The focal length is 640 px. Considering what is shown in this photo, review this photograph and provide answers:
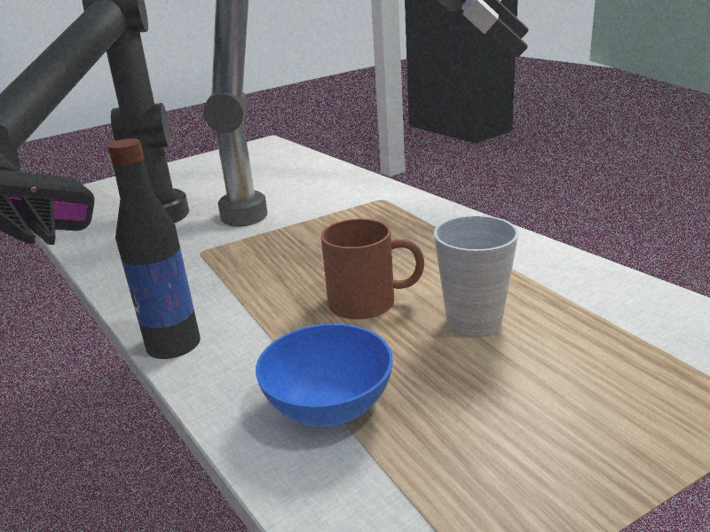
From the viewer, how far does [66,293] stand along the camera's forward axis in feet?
8.044

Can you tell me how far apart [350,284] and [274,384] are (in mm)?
159

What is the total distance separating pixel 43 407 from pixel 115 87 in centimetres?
124.6

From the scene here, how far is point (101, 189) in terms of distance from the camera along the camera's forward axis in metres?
1.197

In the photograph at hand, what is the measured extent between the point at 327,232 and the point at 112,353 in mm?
1554

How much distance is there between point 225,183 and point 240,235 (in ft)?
0.283

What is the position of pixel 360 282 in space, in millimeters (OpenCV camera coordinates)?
(6, 18, 707)

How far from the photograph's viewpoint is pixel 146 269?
2.095 ft

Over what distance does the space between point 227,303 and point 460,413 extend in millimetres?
338

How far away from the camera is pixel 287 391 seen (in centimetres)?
60.6

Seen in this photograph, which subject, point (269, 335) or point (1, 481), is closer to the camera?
point (269, 335)

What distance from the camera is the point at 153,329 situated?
2.206ft

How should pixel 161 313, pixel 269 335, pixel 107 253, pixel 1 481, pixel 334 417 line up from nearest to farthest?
1. pixel 334 417
2. pixel 161 313
3. pixel 269 335
4. pixel 107 253
5. pixel 1 481

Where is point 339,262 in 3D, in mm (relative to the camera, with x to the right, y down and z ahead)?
(-17, -3, 701)

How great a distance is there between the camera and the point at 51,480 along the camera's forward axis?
5.194ft

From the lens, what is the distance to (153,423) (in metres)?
1.744

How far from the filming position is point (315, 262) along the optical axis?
86.2cm

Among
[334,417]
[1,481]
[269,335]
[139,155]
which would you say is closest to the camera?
[334,417]

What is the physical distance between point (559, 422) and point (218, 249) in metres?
0.547

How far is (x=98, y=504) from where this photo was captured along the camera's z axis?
150.1 cm

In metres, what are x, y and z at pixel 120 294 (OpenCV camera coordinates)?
(-0.304, 0.037, 0.826)

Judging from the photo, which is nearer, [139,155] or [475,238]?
[139,155]
